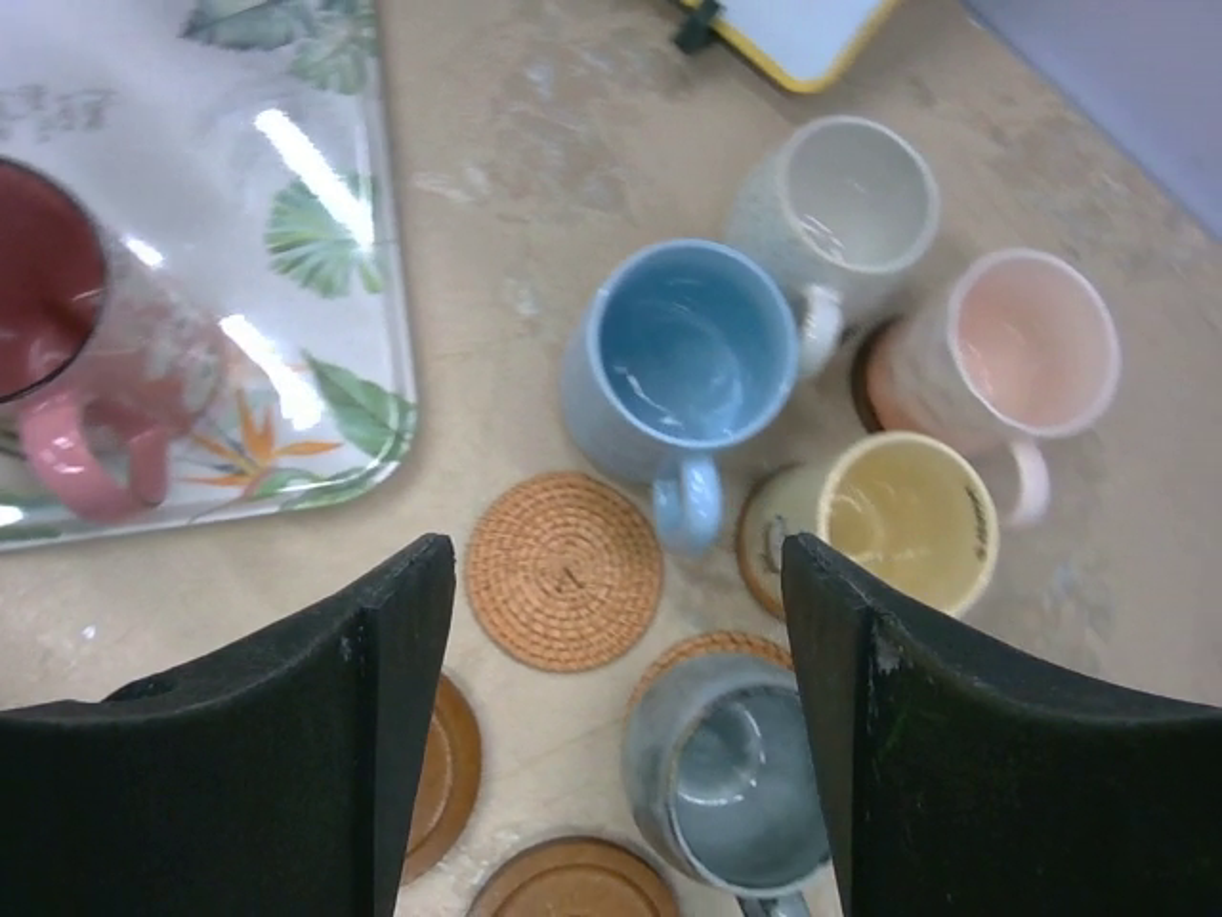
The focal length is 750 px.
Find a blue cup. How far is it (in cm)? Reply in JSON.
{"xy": [684, 363], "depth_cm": 39.8}
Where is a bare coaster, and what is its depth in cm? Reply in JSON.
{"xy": [554, 583], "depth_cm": 37.6}
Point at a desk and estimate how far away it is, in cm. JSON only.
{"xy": [573, 172], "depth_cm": 41.7}
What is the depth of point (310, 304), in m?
0.376
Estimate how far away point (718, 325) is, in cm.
38.5
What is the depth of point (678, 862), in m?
0.292
